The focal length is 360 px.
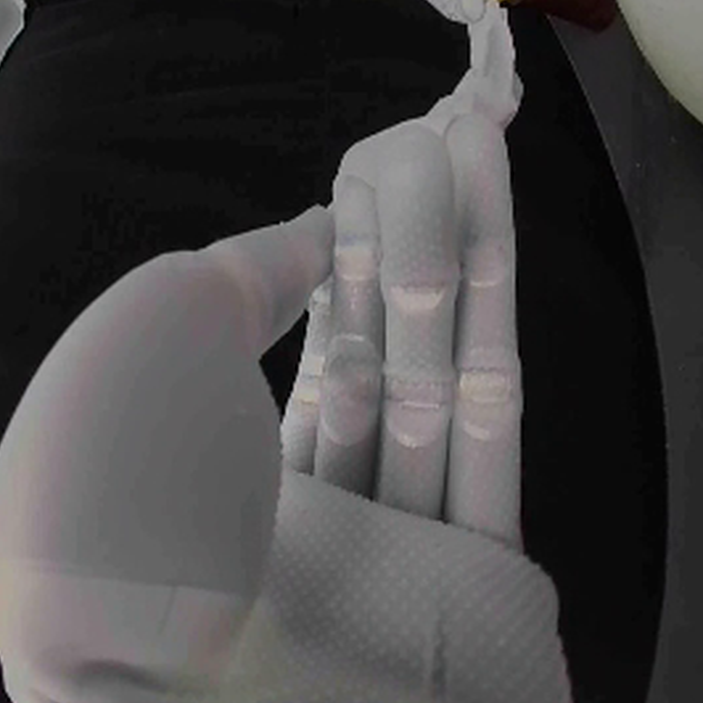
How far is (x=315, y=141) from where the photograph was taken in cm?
66.7

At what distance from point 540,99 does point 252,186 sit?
2.249 ft

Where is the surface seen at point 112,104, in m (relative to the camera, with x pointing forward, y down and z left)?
(0.650, -0.488, 0.558)

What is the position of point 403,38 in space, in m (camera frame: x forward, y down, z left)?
(0.765, -0.603, -0.164)

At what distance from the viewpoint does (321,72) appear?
2.336 ft

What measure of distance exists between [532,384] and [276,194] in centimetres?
52.7

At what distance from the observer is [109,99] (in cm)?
65.3

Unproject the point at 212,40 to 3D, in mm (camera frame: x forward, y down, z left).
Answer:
(712, -625, 312)

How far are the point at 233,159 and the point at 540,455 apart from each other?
0.704 metres

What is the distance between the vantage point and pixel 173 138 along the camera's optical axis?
0.641 m

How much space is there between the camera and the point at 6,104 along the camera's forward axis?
2.058ft

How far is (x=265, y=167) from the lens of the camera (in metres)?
0.643

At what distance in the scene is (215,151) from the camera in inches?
25.27

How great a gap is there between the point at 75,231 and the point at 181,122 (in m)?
0.304

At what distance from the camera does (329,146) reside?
2.186 feet

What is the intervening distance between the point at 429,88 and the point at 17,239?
1.002m

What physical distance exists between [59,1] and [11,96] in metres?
0.408

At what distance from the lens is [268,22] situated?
2.421ft
